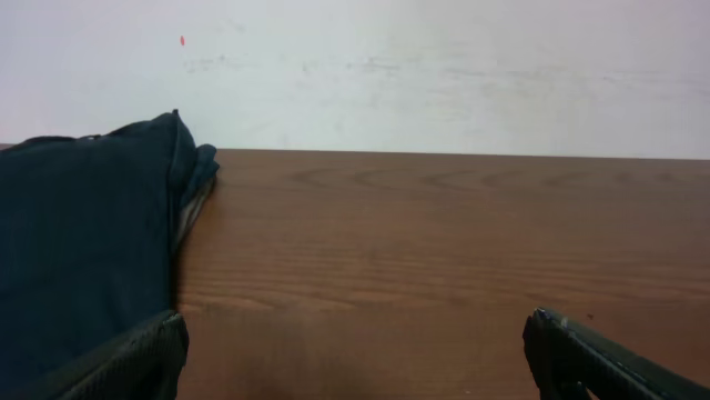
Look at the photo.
* **gripper advance to level with the navy cloth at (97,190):** 9.7 in.
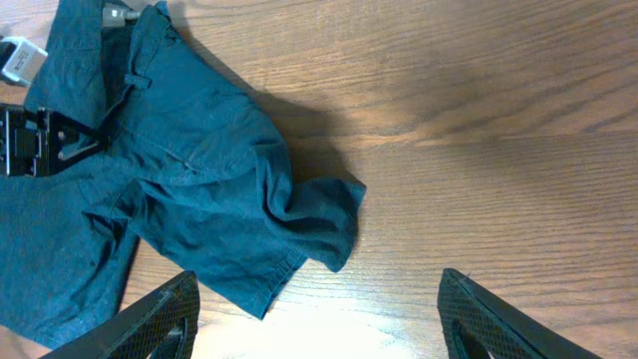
* **gripper advance to level with the navy cloth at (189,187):** 9.2 in.
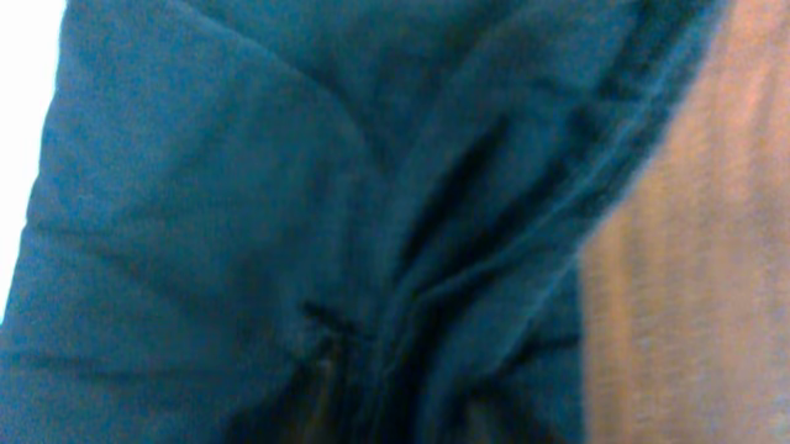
* **gripper advance to level with the navy cloth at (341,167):** 2.5 in.
